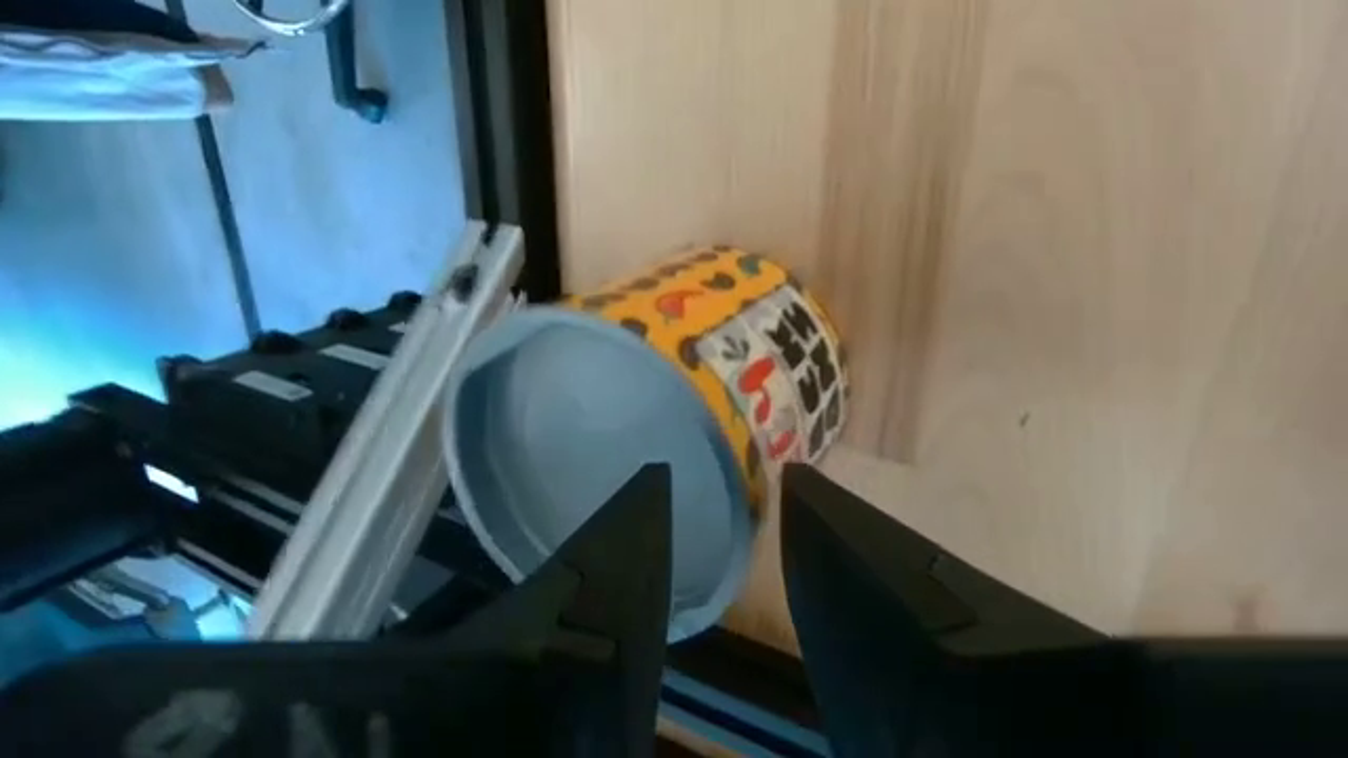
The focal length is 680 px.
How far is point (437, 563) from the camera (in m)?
0.194
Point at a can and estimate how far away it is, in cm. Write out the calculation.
Position in the image: (681, 367)
Edges: (494, 324), (765, 498)
Size in pixels = sqrt((765 - 494)^2 + (498 - 324)^2) = 322 px
Actual size ≈ 5.7 cm
Depth = focal length * actual size / size in pixels = 680 * 5.7 / 322 = 12.0 cm
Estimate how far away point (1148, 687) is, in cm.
3.8
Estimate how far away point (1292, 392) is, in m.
0.113
